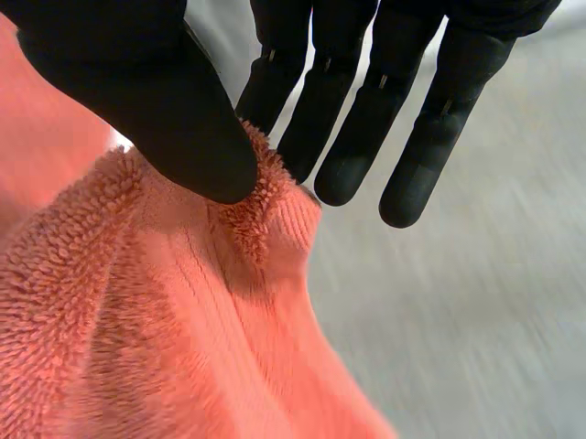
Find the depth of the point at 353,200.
Close to 731 millimetres.
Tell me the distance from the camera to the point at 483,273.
Close to 585 millimetres.
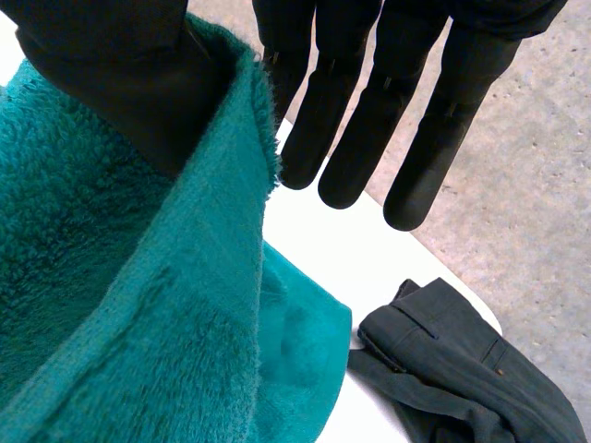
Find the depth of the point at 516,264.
Close to 633 millimetres.
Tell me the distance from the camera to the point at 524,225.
Close to 610 millimetres.
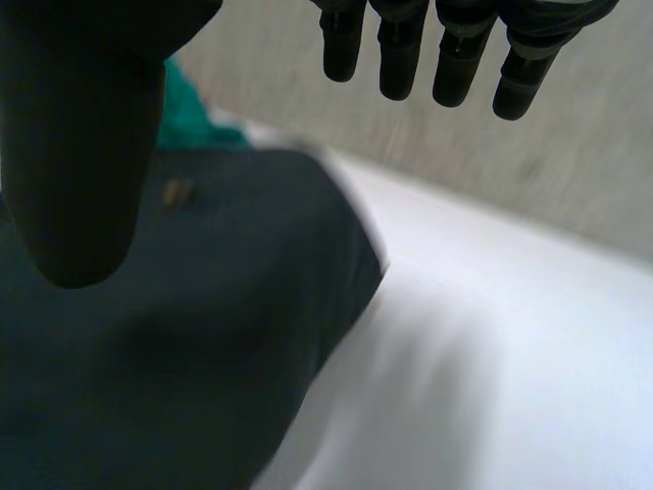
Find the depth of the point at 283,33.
Close to 698 millimetres.
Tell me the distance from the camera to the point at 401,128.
Close to 630 millimetres.
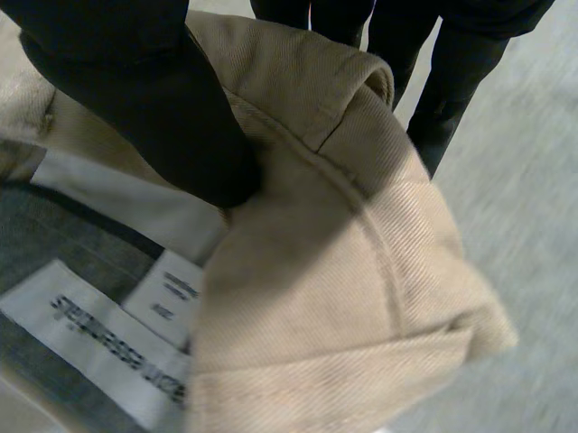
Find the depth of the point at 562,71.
Close to 536 millimetres.
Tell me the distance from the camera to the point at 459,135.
Close to 564 millimetres.
